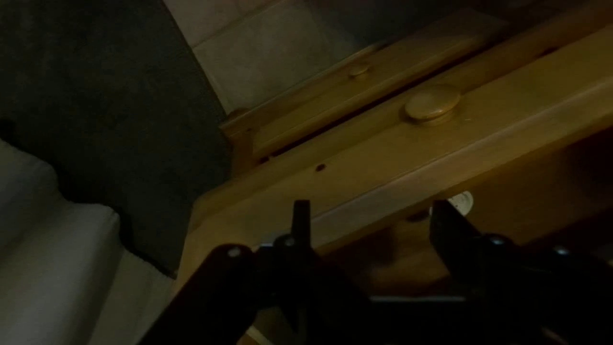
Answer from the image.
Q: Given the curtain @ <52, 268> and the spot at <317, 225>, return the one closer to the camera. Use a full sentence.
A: Of the spot at <317, 225> and the curtain @ <52, 268>, the one nearer the lens is the spot at <317, 225>.
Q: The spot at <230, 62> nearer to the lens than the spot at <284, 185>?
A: no
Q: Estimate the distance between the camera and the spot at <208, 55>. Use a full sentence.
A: In this image, the depth of the spot at <208, 55> is roughly 864 mm.
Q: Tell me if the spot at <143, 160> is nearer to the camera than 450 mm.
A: no
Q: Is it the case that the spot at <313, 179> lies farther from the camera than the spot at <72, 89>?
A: no
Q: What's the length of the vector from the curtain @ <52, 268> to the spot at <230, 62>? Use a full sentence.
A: A straight line from the curtain @ <52, 268> to the spot at <230, 62> would be 688 mm long.
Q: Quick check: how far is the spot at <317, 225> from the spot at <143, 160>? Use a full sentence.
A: The straight-line distance between the spot at <317, 225> and the spot at <143, 160> is 882 mm.
